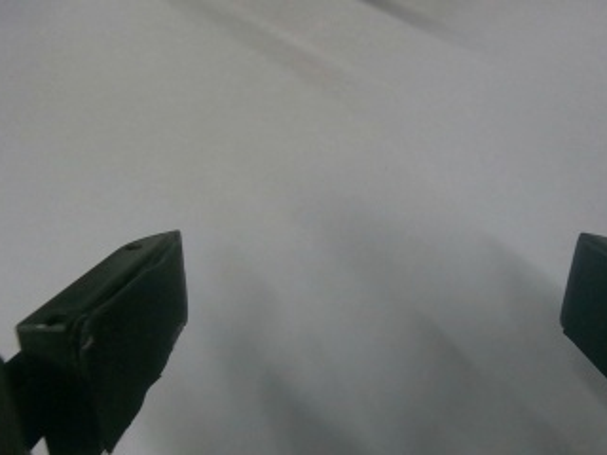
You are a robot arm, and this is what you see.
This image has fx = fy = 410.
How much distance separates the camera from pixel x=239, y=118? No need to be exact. approx. 7 in
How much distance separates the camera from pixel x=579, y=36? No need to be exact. approx. 8 in
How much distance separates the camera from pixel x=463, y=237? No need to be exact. approx. 6 in
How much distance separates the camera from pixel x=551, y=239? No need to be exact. approx. 5 in
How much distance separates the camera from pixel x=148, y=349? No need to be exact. approx. 3 in
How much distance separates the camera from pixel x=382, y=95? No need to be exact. approx. 7 in
